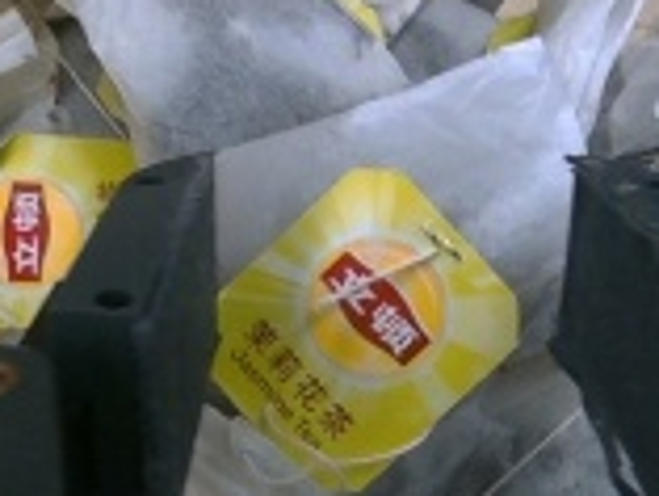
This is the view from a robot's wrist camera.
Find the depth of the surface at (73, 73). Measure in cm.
14.4 cm.
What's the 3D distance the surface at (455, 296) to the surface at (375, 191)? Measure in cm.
1.6 cm.
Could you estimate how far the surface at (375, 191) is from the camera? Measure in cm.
10.9 cm.
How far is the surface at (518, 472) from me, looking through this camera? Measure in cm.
11.9 cm.
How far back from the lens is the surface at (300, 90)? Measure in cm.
12.9 cm.
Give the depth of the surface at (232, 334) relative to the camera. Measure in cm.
11.0 cm.
